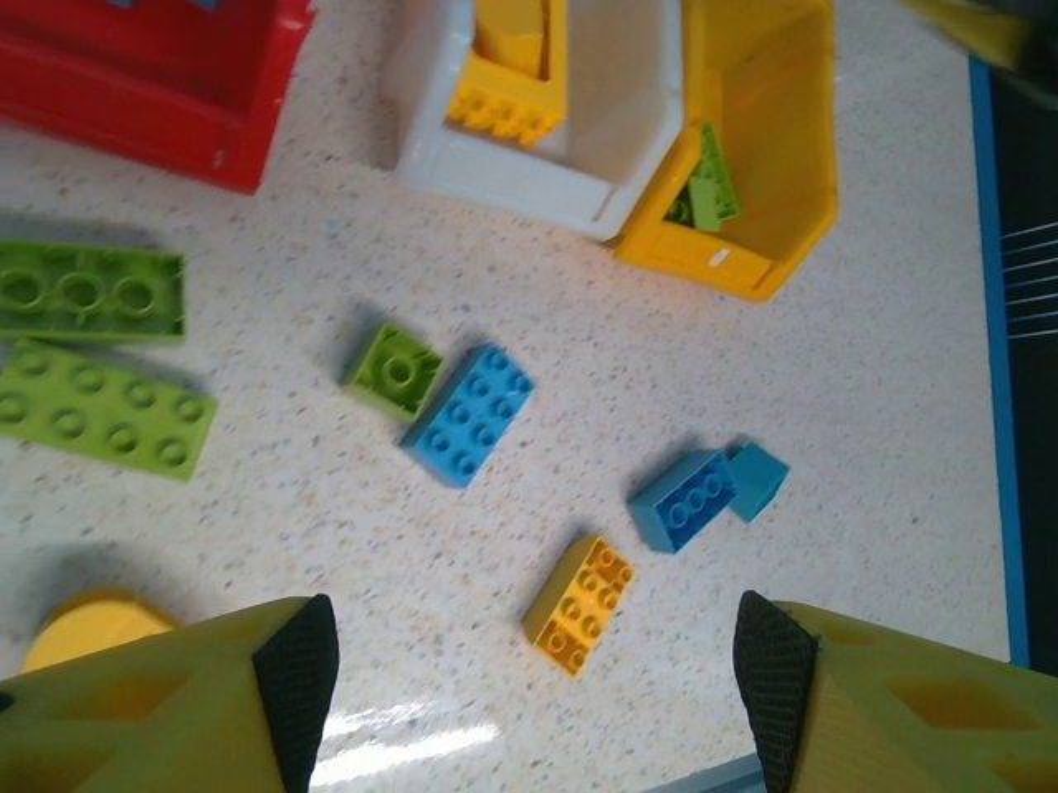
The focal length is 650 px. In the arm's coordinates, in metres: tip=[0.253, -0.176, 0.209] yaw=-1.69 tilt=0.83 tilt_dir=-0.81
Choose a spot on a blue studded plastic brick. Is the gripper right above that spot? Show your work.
Blue studded plastic brick: at (471, 415)
Where the gripper would land: (256, 533)
Offset right in the picture ≈ 0.085 m
Offset up in the picture ≈ 0.052 m
Picture right, in the arm's axes = (cos(yaw), sin(yaw)) = (cos(-1.69), sin(-1.69)) = (-0.119, -0.993)
Picture up, in the arm's axes = (-sin(yaw), cos(yaw)) = (0.993, -0.119)
Move = offset right × picture right + offset up × picture up = 0.085 × (-0.119, -0.993) + 0.052 × (0.993, -0.119) = (0.042, -0.091) m
New position = tip + move = (0.253, -0.176) + (0.042, -0.091) = (0.295, -0.267) m
Distance to move = √(0.042² + (-0.091)²) = 0.100 m
Lined up (within 0.02 m)? 0.100 ≥ 0.02, so no
